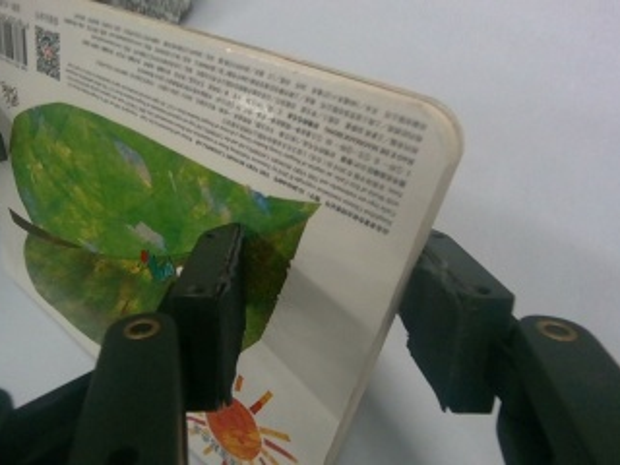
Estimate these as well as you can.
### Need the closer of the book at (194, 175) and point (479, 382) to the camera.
Pretty sure it's point (479, 382).

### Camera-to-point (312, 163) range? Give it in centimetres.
About 8.1 centimetres.

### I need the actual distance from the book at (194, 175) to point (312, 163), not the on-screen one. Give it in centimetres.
My estimate is 3.2 centimetres.

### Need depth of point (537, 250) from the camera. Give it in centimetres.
About 16.1 centimetres from the camera.

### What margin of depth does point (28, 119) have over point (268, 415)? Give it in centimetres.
5.0 centimetres farther.

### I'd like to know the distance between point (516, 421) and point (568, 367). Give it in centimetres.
About 1.3 centimetres.

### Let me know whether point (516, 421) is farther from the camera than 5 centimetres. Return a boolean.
true

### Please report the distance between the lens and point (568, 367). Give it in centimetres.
Close to 6.2 centimetres.

